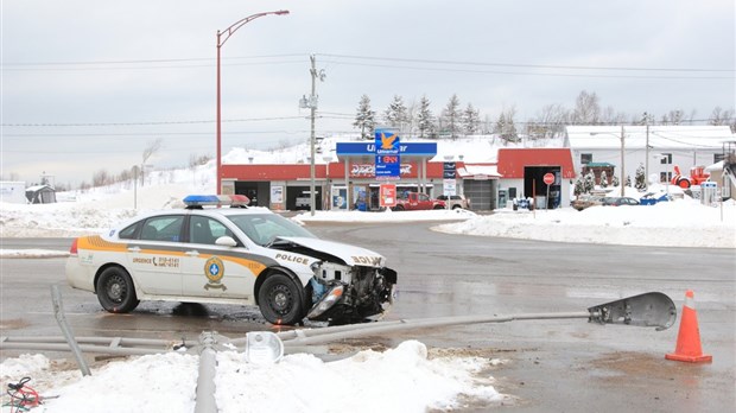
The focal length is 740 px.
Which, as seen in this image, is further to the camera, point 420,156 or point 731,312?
point 420,156

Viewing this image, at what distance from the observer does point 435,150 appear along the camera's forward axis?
206 feet

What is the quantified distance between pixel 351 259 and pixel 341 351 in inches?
63.4

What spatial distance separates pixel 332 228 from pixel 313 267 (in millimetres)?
29455

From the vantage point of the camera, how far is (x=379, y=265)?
9383mm

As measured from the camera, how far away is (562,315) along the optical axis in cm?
930

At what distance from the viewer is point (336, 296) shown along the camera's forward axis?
348 inches

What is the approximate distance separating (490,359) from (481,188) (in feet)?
218

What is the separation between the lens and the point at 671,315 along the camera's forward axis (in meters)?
8.46

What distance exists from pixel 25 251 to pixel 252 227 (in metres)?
13.7

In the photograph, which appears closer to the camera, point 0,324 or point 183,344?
point 183,344

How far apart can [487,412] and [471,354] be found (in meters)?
2.07

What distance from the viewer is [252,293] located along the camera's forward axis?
9477 mm

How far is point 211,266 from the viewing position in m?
9.72

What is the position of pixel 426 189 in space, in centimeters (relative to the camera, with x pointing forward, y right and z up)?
(7100, 564, 165)

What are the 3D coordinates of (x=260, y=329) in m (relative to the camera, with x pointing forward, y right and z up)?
(9.28, -1.35, -1.54)

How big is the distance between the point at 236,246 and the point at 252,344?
12.6 feet

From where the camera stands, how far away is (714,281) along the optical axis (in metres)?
14.9

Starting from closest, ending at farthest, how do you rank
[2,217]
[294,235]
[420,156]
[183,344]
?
[183,344] → [294,235] → [2,217] → [420,156]

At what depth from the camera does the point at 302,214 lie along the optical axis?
193ft

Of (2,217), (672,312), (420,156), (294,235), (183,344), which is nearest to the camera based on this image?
(183,344)

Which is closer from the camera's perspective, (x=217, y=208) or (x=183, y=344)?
(x=183, y=344)

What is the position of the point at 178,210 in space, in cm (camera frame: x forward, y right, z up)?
(1041, -267, -6)
